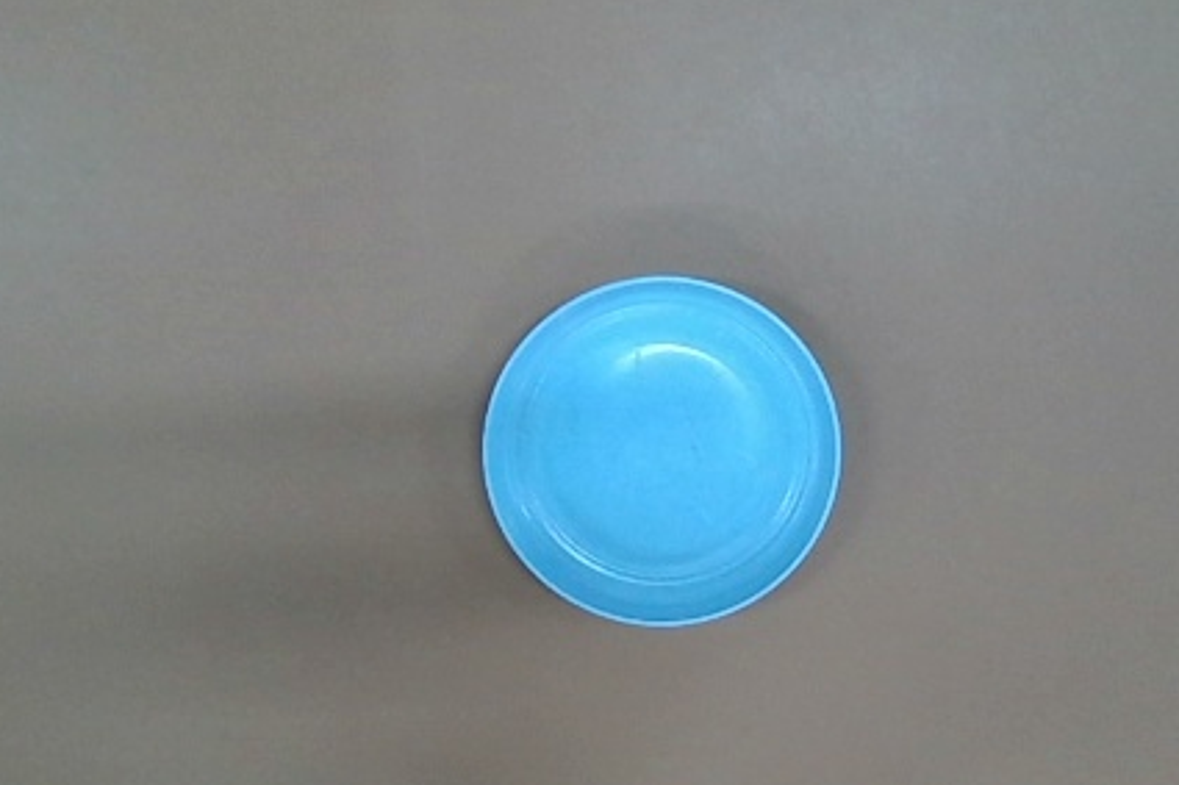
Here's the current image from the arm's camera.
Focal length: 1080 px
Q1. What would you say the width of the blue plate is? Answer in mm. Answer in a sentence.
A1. The blue plate is approximately 197mm in width.

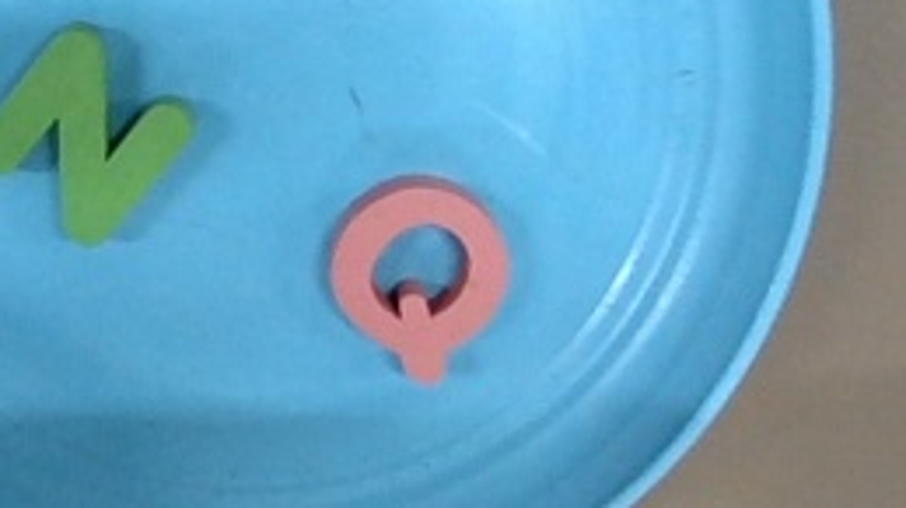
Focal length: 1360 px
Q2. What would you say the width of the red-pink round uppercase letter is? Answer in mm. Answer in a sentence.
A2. The red-pink round uppercase letter is approximately 33mm in width.

